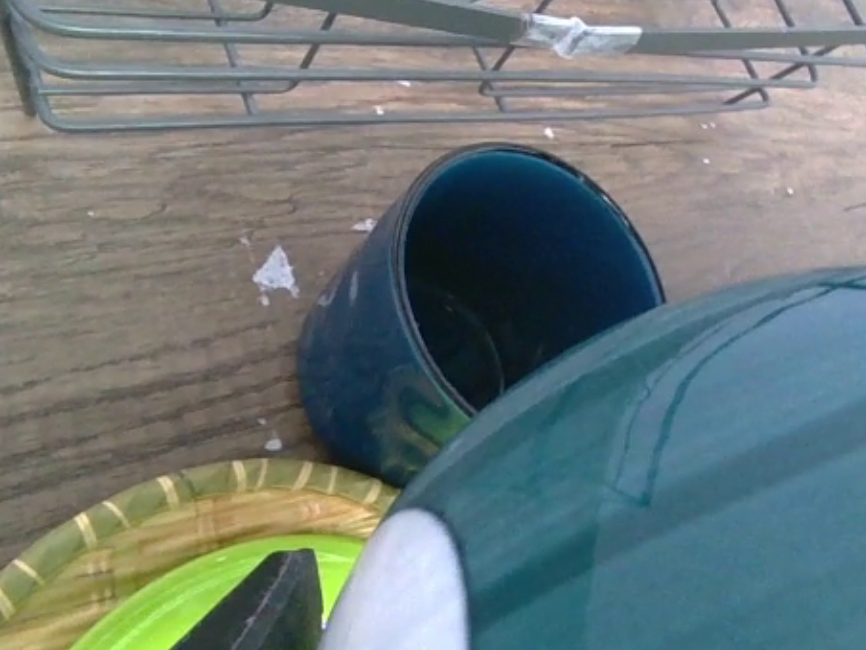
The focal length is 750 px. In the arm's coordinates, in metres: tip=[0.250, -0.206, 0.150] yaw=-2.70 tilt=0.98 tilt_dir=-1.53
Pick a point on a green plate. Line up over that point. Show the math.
Green plate: pixel (119, 649)
Where the gripper would land: (453, 592)
Error right in the image ≈ -0.024 m
Error up in the image ≈ -0.004 m
Image right, in the arm's axes = (cos(yaw), sin(yaw)) = (cos(-2.70), sin(-2.70)) = (-0.904, -0.427)
Image up, in the arm's axes = (-sin(yaw), cos(yaw)) = (0.427, -0.904)
Move = error right × image right + error up × image up = -0.024 × (-0.904, -0.427) + (-0.004) × (0.427, -0.904) = (0.020, 0.014) m
Target = tip + move = (0.250, -0.206) + (0.020, 0.014) = (0.270, -0.192) m
Distance to move = √(0.020² + 0.014²) = 0.024 m
Already lined up (within 0.02 m)? 0.024 ≥ 0.02, so no
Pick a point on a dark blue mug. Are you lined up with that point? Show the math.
Dark blue mug: pixel (506, 259)
Where the gripper would land: (453, 592)
Error right in the image ≈ 0.076 m
Error up in the image ≈ 0.114 m
Image right, in the arm's axes = (cos(yaw), sin(yaw)) = (cos(-2.70), sin(-2.70)) = (-0.904, -0.427)
Image up, in the arm's axes = (-sin(yaw), cos(yaw)) = (0.427, -0.904)
Move = error right × image right + error up × image up = 0.076 × (-0.904, -0.427) + 0.114 × (0.427, -0.904) = (-0.020, -0.136) m
Target = tip + move = (0.250, -0.206) + (-0.020, -0.136) = (0.230, -0.342) m
Distance to move = √((-0.020)² + (-0.136)²) = 0.137 m
Lined up (within 0.02 m)? 0.137 ≥ 0.02, so no
